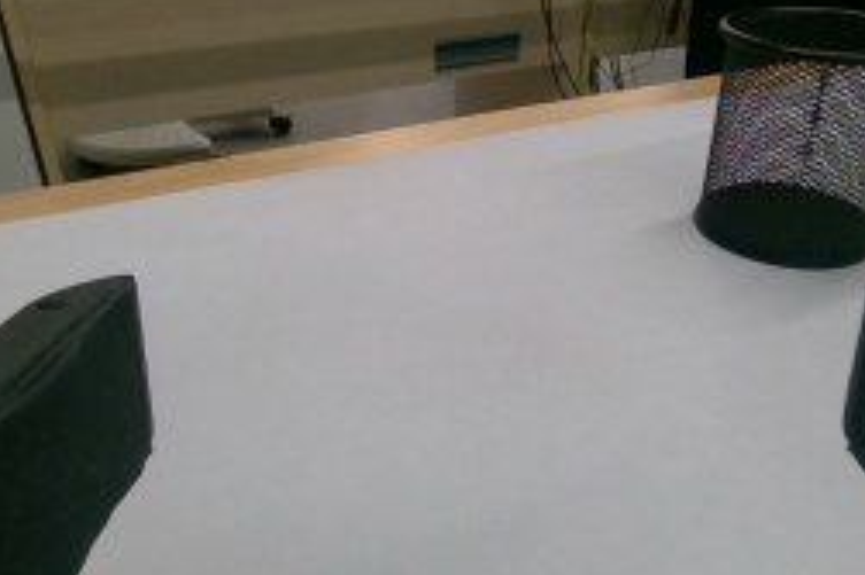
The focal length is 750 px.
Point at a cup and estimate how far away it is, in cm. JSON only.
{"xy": [825, 67], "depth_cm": 29.3}
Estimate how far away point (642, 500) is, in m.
0.220
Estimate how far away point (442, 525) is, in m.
0.213
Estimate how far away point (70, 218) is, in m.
0.390
